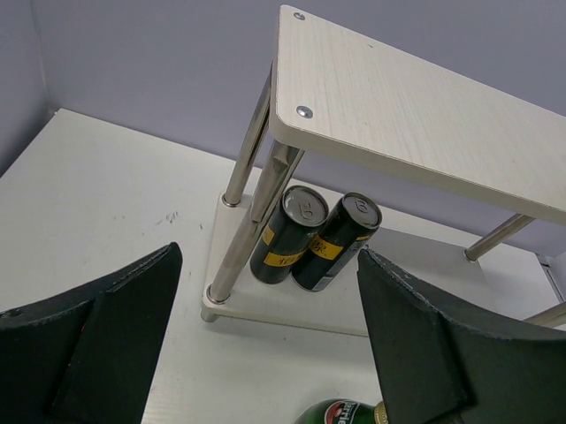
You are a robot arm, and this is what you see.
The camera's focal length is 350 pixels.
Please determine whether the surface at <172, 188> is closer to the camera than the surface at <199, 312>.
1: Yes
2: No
2: No
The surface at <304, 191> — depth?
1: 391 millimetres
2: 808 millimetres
1: 391 millimetres
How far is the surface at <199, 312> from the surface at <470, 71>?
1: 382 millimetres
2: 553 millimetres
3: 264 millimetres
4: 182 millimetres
2: 553 millimetres
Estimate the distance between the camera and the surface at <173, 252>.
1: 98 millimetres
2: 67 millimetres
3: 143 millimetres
3: 143 millimetres
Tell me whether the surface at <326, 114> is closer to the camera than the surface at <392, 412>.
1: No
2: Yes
1: No
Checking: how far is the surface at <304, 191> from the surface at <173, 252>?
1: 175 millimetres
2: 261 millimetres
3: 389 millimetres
2: 261 millimetres
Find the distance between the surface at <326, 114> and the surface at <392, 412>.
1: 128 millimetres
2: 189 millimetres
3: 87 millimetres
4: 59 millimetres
2: 189 millimetres
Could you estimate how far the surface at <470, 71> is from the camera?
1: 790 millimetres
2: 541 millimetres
2: 541 millimetres
